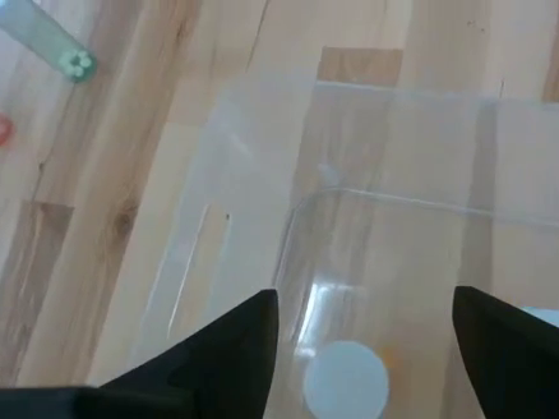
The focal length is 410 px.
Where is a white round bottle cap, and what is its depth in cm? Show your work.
Location: (345, 387)
Edges: (304, 386), (388, 386)
Span in the image = 388 - 304 = 84 px
Actual span ≈ 2.6 cm
Distance from the camera = focal length × actual span / span in the image = 410 × 2.6 / 84 = 12.7 cm
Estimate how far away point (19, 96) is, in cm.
28.0
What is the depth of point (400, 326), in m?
0.192
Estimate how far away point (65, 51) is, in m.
0.257
